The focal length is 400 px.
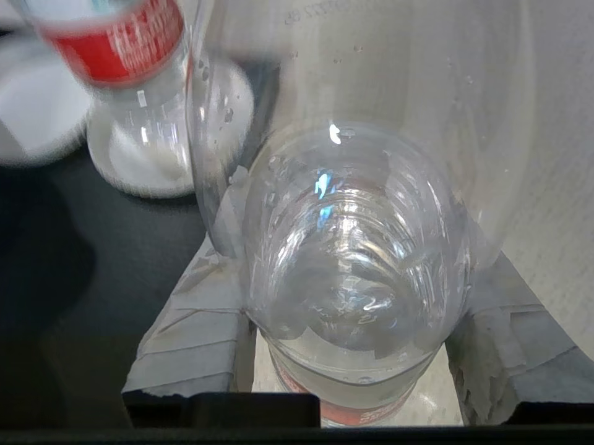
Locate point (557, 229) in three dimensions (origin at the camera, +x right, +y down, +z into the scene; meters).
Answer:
(0.142, 0.004, 0.210)

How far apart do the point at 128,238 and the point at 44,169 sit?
0.083 metres

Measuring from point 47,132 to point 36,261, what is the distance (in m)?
0.092

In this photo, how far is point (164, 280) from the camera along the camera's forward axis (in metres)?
0.220

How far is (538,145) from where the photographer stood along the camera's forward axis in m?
0.233

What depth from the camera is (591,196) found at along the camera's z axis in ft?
0.707

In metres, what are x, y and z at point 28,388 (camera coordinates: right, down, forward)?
(-0.136, 0.085, 0.205)

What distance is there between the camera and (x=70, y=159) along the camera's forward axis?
25.9 cm

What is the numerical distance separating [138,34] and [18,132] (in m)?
0.148

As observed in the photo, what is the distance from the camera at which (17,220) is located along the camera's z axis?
244 mm

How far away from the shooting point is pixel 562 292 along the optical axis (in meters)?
0.197

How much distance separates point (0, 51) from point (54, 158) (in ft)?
0.352

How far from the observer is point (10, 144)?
10.50 inches

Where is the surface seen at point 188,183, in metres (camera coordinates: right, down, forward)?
(-0.065, -0.023, 0.244)

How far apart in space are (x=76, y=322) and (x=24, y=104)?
0.165m

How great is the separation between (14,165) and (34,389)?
144 mm

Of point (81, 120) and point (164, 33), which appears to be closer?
point (164, 33)

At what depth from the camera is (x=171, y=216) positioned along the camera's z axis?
0.234 m

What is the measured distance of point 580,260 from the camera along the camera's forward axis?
0.664ft

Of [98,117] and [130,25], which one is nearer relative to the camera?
[130,25]
